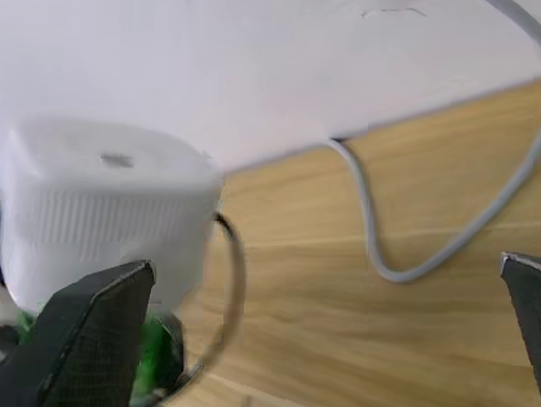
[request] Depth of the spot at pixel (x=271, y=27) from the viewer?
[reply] ~33.9 cm
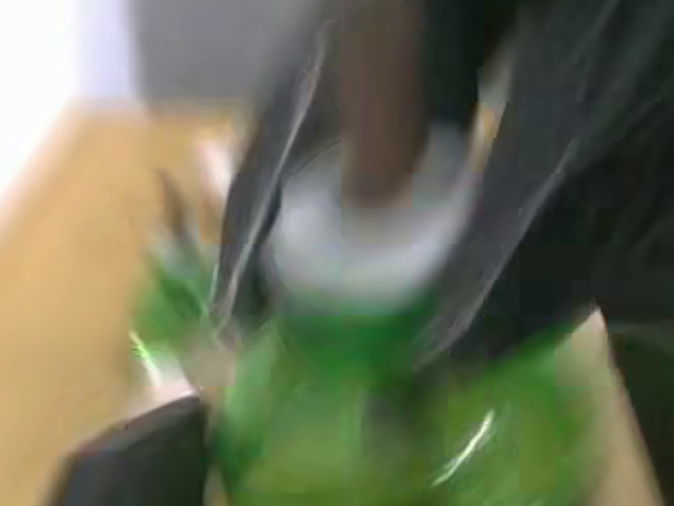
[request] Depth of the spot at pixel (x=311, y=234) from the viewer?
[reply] ~9.4 cm
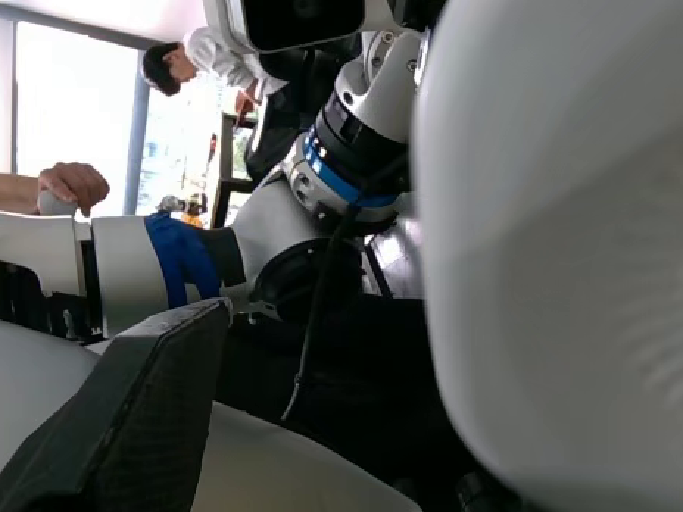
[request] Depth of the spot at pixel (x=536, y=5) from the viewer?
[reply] ~7.4 cm
